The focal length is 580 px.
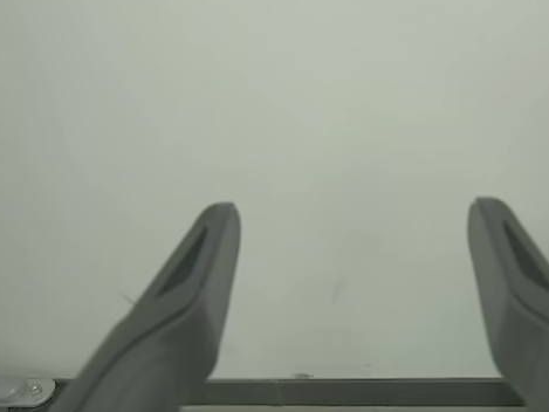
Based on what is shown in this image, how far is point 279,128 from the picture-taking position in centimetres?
53.4

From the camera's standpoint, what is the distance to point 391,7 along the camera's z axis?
17.80 inches

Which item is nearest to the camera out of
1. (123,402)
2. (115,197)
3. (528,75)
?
(123,402)

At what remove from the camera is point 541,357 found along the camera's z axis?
0.075 metres

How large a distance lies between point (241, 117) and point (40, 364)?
0.486m

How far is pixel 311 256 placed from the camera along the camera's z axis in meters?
0.603

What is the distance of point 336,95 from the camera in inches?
19.81

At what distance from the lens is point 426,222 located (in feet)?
1.798

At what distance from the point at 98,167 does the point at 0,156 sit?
0.112 meters

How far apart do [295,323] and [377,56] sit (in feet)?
1.060

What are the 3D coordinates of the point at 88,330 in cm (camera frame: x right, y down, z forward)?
(-23.0, 15.6, 74.2)

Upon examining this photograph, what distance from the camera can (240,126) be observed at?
21.35 inches

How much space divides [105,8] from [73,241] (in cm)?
27.6

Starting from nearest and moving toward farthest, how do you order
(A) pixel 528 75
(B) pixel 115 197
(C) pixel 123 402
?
(C) pixel 123 402 < (A) pixel 528 75 < (B) pixel 115 197

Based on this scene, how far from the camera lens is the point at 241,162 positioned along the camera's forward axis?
0.563 m

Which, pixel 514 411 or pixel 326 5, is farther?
pixel 514 411

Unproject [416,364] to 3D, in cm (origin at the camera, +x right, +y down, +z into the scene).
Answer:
(16.3, 18.2, 65.2)

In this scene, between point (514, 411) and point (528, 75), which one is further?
point (514, 411)

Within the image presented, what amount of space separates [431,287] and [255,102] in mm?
261

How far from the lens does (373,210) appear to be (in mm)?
555

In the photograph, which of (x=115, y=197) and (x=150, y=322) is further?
(x=115, y=197)

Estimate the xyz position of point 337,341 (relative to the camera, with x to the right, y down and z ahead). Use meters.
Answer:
(0.074, 0.155, 0.659)

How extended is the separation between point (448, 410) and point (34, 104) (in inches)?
22.24
